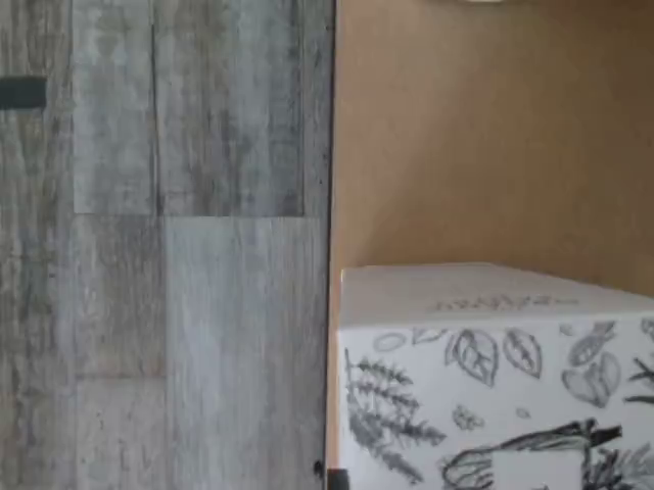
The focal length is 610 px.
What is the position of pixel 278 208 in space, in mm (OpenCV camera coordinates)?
(-34, -28, 366)

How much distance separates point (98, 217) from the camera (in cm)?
36.4

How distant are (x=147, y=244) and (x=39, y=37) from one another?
0.14 meters

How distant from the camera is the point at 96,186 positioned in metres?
0.36

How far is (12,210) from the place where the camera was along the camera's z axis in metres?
0.36

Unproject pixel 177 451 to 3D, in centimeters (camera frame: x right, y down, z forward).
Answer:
(-9.5, 11.7, 37.0)

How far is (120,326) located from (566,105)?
0.892 feet

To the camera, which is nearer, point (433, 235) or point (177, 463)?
point (433, 235)

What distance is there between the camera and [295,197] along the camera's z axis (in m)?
0.36

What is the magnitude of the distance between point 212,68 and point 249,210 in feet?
0.28

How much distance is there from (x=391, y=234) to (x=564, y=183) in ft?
0.28

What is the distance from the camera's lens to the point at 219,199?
14.37 inches

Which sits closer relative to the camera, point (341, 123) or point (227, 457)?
point (341, 123)

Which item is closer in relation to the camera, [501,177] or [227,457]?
[501,177]

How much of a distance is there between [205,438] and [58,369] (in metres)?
0.10

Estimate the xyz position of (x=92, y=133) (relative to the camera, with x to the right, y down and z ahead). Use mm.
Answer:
(-142, -72, 362)

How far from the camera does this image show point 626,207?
0.29 m

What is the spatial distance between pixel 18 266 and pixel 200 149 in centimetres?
12.7

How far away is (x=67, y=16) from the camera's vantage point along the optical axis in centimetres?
36.0

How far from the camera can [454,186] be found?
0.953 ft

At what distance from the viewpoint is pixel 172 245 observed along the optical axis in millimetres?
365
